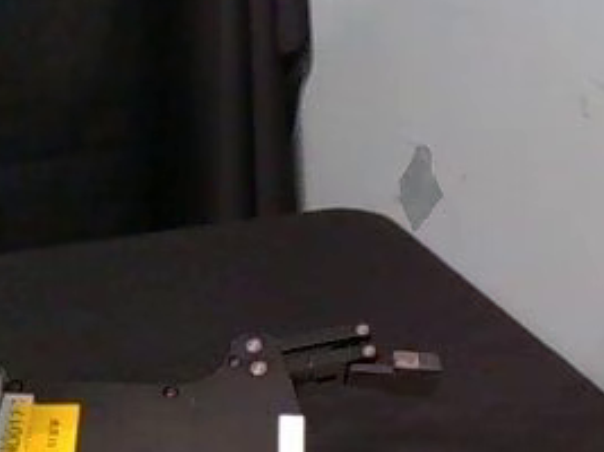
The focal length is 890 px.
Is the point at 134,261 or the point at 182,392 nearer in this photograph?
the point at 182,392

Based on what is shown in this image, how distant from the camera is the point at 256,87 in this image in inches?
36.65

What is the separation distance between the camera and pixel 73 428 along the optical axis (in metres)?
0.296

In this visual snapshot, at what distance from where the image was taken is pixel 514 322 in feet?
2.055

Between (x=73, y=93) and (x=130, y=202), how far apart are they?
12.6 centimetres

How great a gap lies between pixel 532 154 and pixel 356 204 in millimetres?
292

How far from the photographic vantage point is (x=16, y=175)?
947mm

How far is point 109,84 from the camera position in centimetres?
95.0

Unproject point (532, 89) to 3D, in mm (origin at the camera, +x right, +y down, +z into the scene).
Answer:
(153, -91, 587)

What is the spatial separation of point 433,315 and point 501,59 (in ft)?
0.607

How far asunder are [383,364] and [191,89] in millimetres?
671

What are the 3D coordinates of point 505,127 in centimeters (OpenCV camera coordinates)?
(14.3, -6.9, 62.1)

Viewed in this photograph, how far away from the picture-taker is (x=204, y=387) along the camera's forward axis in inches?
12.01

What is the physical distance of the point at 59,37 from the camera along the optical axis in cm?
91.8

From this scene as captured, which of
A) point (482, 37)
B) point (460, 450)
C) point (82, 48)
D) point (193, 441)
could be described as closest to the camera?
point (193, 441)

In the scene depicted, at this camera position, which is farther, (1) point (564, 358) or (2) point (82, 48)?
(2) point (82, 48)

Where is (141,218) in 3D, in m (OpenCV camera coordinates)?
(-0.168, -0.006, 1.012)

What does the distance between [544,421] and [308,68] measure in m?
0.512

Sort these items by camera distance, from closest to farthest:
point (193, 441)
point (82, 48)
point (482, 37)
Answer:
point (193, 441) → point (482, 37) → point (82, 48)

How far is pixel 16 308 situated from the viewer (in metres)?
0.655

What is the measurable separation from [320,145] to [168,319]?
1.125 feet

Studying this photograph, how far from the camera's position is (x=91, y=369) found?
1.911 feet

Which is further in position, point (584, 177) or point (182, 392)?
point (584, 177)
